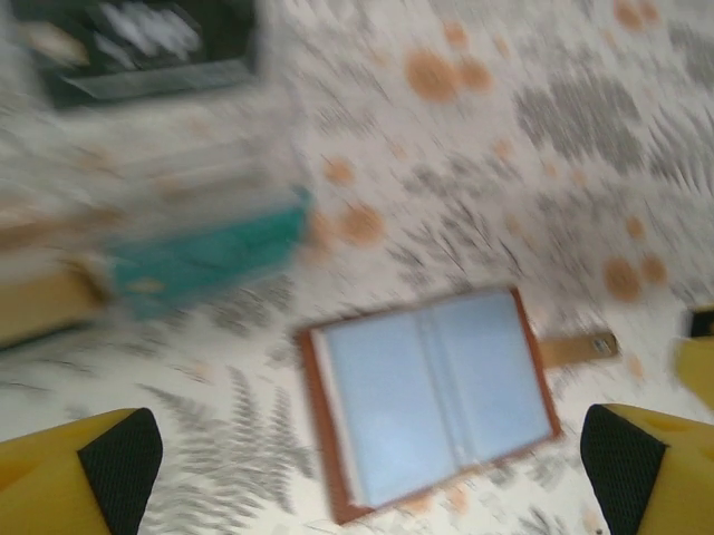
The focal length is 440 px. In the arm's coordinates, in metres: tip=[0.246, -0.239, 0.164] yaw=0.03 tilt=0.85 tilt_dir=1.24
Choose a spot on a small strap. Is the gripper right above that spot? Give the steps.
Small strap: pixel (575, 349)
Spot straight below the gripper: (263, 421)
Error right in the image ≈ 0.212 m
Error up in the image ≈ 0.044 m
Image right, in the arm's axes = (cos(yaw), sin(yaw)) = (cos(0.03), sin(0.03)) = (1.000, 0.030)
Image up, in the arm's axes = (-sin(yaw), cos(yaw)) = (-0.030, 1.000)
Move = error right * image right + error up * image up = 0.212 * (1.000, 0.030) + 0.044 * (-0.030, 1.000) = (0.211, 0.050) m
Target = tip + move = (0.246, -0.239) + (0.211, 0.050) = (0.457, -0.189) m
Distance to move = sqrt(0.211^2 + 0.050^2) = 0.217 m
Lined up (within 0.02 m)? 0.217 >= 0.02, so no
